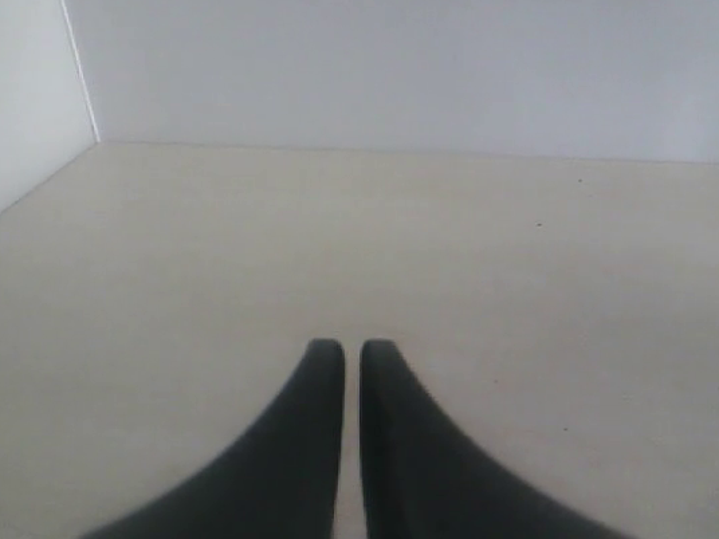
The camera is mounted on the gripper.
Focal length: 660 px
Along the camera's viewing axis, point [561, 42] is 23.9 inches out.
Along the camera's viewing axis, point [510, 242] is 21.2 inches out.
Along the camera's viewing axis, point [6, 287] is 20.0 inches out.
